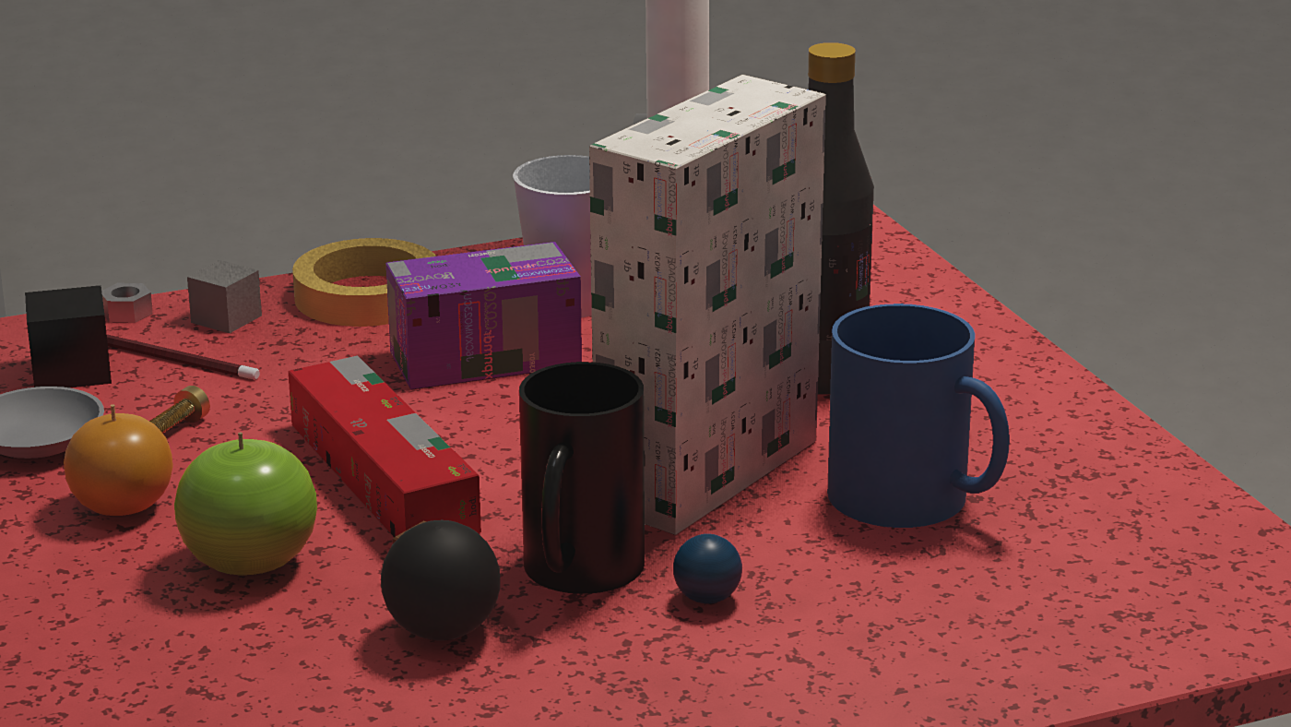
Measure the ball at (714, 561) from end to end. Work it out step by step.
True span ≈ 3.9 cm
Edge pixels: (683, 593), (731, 544)
Span in the image = √((731 - 683)² + (593 - 544)²) = 69 px
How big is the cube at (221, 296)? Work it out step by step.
True span ≈ 4.9 cm
Edge pixels: (189, 299), (259, 294)
Span in the image = √((259 - 189)² + (299 - 294)²) = 70 px
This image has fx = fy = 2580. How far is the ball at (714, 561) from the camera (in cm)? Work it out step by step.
Distance from the camera = focal length · true span / span in the image = 2580 · 3.9 / 69 = 145.8 cm
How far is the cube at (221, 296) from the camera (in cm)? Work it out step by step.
Distance from the camera = focal length · true span / span in the image = 2580 · 4.9 / 70 = 180.6 cm
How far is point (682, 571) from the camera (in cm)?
146.2
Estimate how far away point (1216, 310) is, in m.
3.61
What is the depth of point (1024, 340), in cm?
180.2
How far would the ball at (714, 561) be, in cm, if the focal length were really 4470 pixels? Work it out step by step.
Distance from the camera = focal length · true span / span in the image = 4470 · 3.9 / 69 = 252.7 cm
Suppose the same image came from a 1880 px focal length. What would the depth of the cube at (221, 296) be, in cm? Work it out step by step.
Distance from the camera = focal length · true span / span in the image = 1880 · 4.9 / 70 = 131.6 cm
